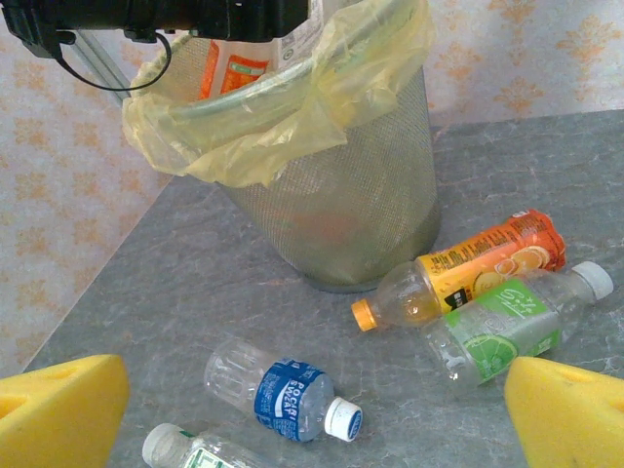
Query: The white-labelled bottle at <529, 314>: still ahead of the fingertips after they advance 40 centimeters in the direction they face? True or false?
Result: False.
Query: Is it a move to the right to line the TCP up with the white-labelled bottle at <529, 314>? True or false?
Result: True.
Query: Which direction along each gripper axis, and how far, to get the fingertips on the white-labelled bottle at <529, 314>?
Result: Right 17.1 centimeters, down 12.1 centimeters and forward 17.5 centimeters.
